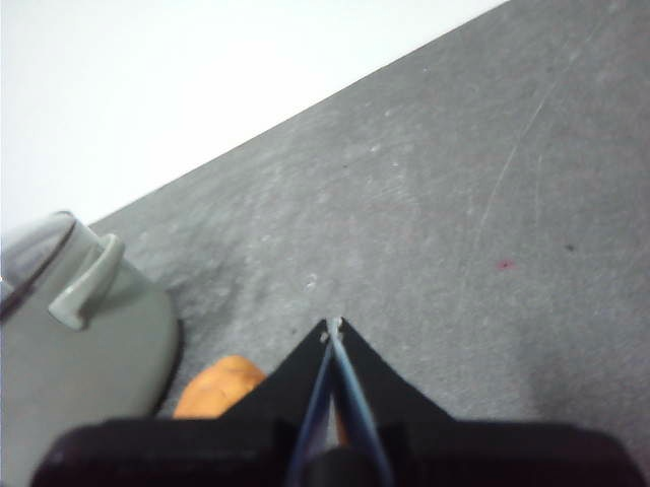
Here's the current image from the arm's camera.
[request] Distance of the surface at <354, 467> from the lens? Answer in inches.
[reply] 2.9
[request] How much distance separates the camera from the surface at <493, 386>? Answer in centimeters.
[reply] 23.1
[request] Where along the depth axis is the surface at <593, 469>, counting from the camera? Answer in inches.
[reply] 2.1
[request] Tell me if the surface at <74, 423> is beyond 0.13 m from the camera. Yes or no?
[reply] yes
